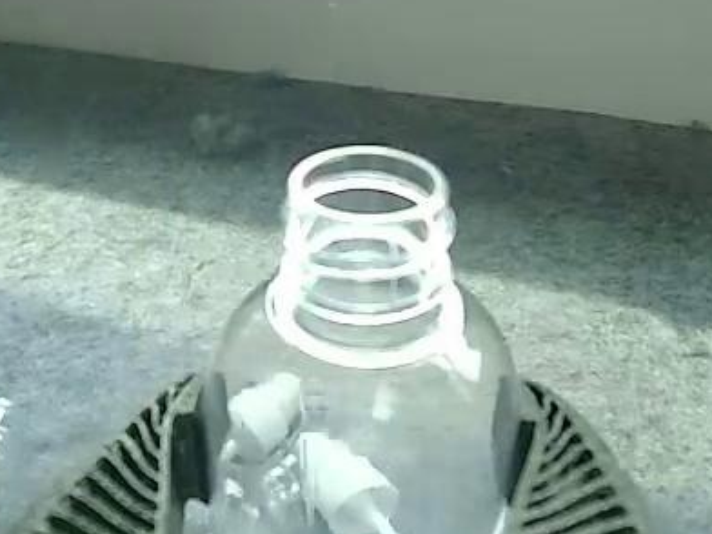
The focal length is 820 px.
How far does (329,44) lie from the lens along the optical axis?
0.484 meters

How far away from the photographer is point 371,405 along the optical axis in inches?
4.27

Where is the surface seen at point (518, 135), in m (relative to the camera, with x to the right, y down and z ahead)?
(0.087, -0.070, 0.436)

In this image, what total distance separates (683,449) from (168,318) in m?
0.197

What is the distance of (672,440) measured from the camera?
273mm

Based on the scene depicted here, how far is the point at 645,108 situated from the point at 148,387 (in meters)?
0.299

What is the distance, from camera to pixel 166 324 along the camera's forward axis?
330mm

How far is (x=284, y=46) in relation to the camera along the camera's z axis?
49.6 cm

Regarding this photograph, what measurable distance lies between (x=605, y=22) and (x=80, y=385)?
308 millimetres

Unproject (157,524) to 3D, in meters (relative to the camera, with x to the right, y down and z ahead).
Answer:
(-0.023, 0.029, 0.095)

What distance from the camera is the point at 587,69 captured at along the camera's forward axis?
0.438 m

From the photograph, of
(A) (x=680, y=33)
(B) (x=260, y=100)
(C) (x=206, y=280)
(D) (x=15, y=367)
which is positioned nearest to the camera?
(D) (x=15, y=367)

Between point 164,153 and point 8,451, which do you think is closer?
point 8,451

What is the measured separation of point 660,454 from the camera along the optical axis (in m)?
0.269

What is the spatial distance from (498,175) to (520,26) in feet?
0.296

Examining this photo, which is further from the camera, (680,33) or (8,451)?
(680,33)

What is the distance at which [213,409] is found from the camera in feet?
0.378
